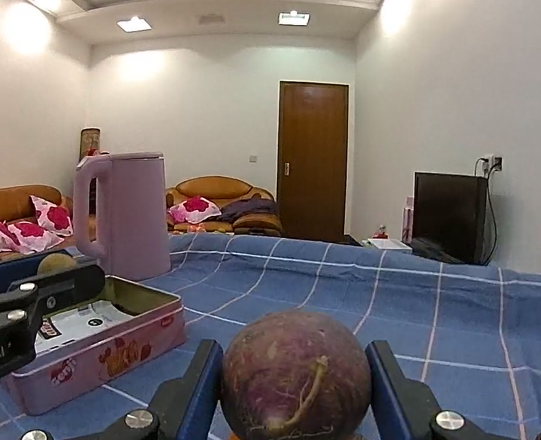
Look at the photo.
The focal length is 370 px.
Figure out the depth difference between the point at 36,188 and the closer point at 406,248
A rough figure will do. Answer in a sentence.
Answer: The gap is 90 centimeters.
Which of the two, the point at 257,274 or the point at 266,213, is further from the camera? Answer in a sentence.
Answer: The point at 266,213 is further.
Camera-to-point at 248,289 range? A rough figure will do. Answer in a sentence.
Answer: That's 54 centimeters.
Say the depth of the point at 517,412. A rough figure will do. Tell me briefly.
Answer: 21 centimeters.
How far is the point at 329,426 from me, looking through this camera? A rough figure will do. Answer in a sentence.
Answer: I'd say 8 centimeters.
What distance separates the point at 36,188 from the point at 517,412? A rough figure will do. Tell me briefly.
Answer: About 385 centimeters.
